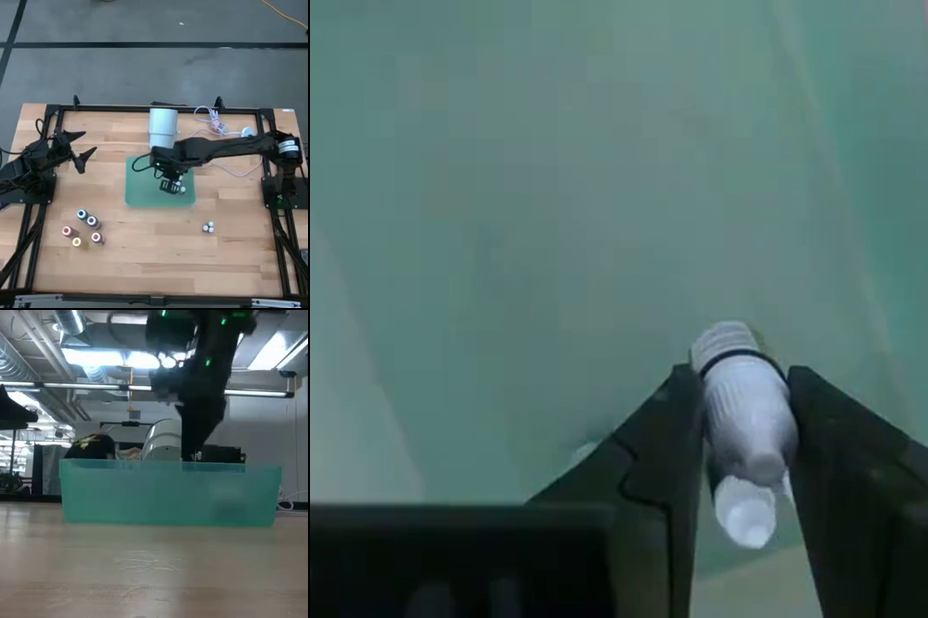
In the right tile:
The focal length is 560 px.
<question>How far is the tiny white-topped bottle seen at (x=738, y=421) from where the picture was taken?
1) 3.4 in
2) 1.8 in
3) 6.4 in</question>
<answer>1</answer>
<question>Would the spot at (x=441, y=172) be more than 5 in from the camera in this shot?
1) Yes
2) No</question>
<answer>1</answer>
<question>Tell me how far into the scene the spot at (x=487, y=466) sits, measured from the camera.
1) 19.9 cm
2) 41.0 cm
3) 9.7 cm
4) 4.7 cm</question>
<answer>1</answer>
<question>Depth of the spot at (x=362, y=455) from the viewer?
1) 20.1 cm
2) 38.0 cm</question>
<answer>1</answer>
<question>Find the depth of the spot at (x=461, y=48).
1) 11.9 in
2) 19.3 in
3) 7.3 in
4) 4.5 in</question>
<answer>3</answer>
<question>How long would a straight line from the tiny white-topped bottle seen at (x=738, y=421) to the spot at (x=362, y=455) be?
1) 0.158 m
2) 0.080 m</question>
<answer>1</answer>
